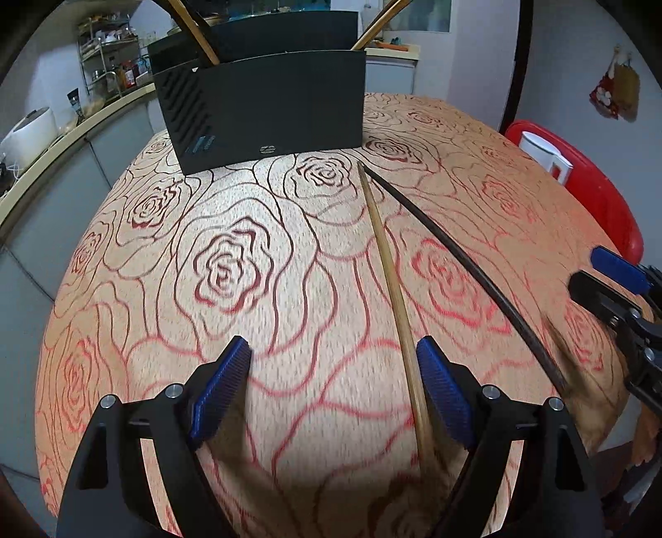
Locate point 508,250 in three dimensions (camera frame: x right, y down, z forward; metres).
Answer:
(0.139, -0.019, 0.164)

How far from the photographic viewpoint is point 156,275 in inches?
5.98

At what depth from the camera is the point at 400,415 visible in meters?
0.101

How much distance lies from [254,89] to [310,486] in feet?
0.954

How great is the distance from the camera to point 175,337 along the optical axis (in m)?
0.124

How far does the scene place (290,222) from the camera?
0.180 meters

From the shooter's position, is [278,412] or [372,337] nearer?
[278,412]

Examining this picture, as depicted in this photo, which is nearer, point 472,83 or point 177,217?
point 177,217

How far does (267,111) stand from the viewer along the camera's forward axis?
8.18 inches

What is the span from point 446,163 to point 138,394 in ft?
1.102

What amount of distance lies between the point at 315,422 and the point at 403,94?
61.8cm

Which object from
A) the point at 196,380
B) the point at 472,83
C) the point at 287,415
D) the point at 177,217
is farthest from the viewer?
the point at 472,83

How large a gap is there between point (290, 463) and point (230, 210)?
182 mm

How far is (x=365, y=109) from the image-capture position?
0.364m

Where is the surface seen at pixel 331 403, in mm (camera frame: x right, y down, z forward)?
(0, 59, 106)

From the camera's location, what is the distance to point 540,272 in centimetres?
15.0

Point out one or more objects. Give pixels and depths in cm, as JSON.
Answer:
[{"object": "dark chopstick", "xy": [467, 260], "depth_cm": 15.3}, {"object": "black utensil holder", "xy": [265, 111], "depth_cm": 20.7}, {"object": "light wooden chopstick", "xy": [388, 273], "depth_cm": 15.1}]

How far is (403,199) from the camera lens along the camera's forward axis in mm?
192
